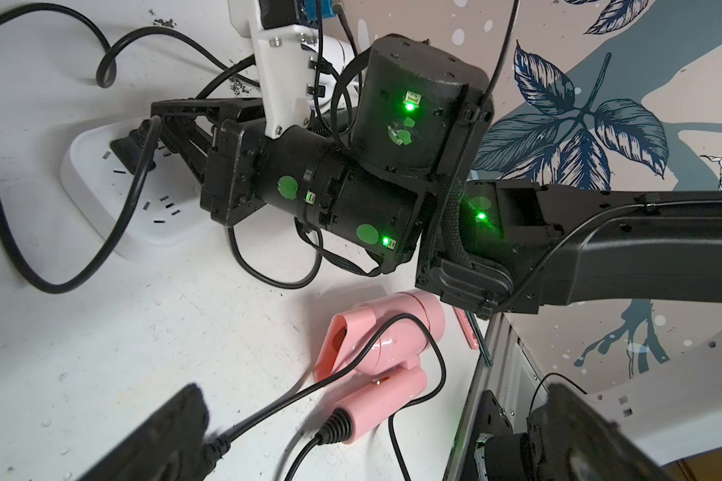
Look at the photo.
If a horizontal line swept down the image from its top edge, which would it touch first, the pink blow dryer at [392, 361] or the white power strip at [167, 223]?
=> The white power strip
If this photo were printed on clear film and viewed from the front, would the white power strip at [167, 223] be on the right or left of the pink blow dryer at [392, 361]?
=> Left
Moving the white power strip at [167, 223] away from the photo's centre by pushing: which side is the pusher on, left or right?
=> Right
